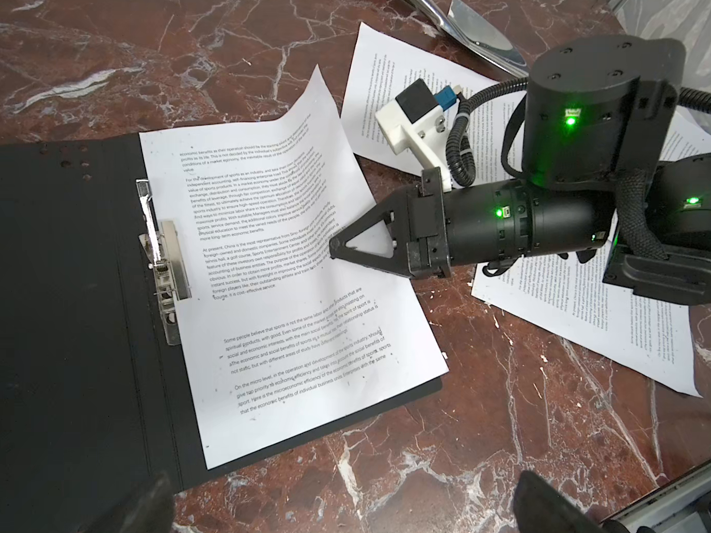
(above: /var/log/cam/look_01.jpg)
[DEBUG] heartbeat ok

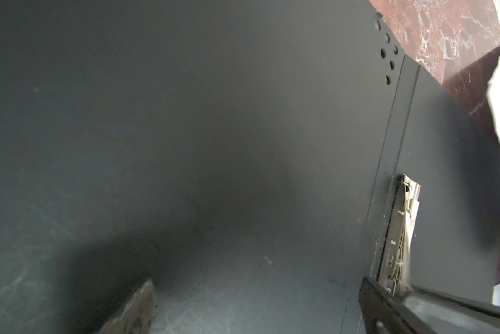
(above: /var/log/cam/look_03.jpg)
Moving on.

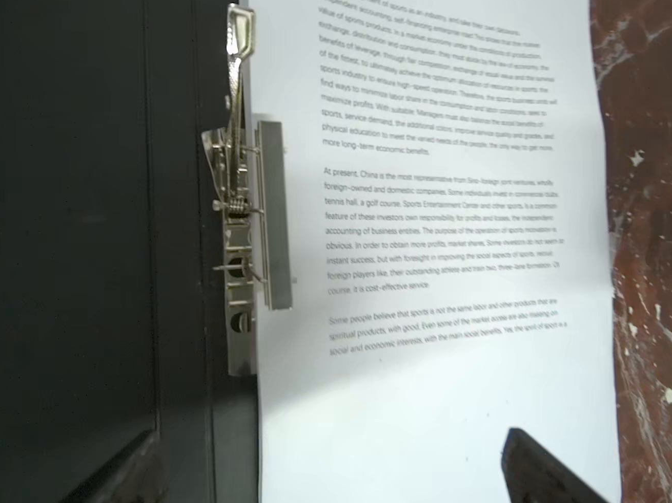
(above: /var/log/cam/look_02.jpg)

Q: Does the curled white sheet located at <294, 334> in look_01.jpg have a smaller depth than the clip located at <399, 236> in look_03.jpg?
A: no
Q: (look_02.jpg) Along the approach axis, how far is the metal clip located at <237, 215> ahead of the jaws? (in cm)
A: 8.0
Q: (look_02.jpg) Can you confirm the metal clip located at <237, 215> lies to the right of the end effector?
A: no
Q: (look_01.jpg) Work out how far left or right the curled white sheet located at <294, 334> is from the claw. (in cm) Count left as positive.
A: 4.0
